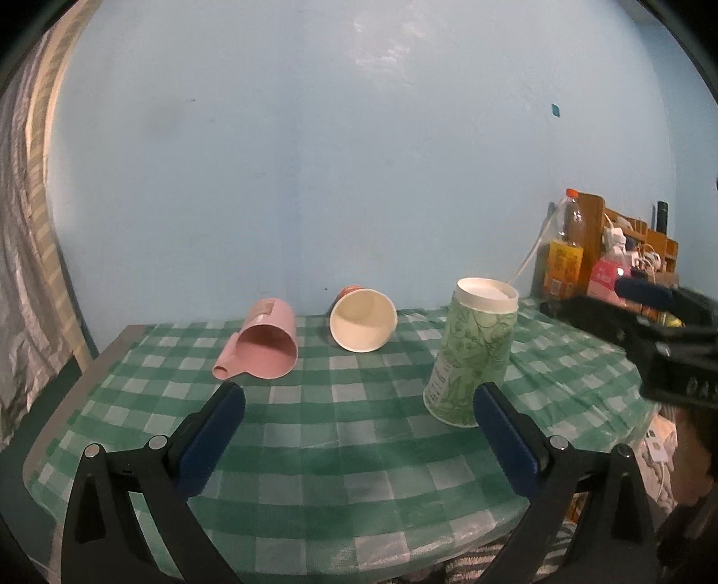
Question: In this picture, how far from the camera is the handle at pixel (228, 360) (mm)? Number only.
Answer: 289

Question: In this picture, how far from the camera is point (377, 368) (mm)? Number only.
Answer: 332

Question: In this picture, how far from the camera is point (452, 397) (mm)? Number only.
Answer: 232

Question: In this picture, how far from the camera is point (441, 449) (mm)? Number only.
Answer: 210

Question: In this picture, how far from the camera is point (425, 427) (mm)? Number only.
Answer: 236

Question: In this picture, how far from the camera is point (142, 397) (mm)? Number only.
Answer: 235

